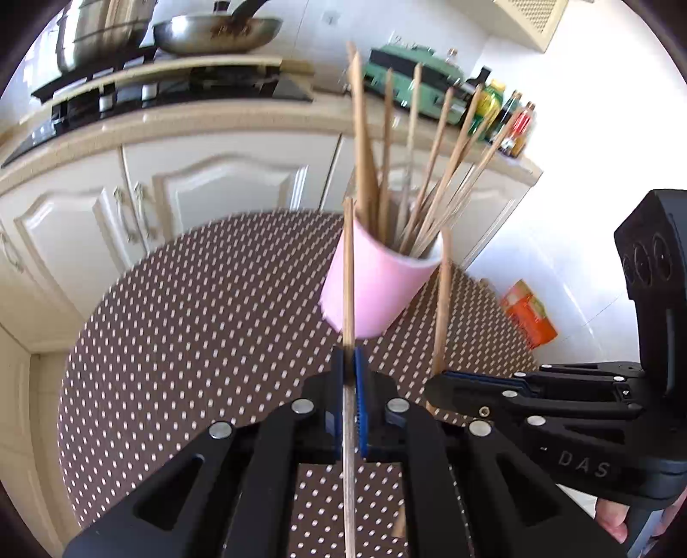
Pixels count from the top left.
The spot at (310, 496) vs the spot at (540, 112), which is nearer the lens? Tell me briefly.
That would be the spot at (310, 496).
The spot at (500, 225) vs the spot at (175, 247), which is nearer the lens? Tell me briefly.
That would be the spot at (175, 247).
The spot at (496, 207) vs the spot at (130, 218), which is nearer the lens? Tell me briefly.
That would be the spot at (130, 218).
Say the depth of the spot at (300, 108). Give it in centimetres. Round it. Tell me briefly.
It's roughly 38 cm from the lens.
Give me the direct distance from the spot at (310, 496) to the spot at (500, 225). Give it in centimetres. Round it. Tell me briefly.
Best guess: 114 cm.
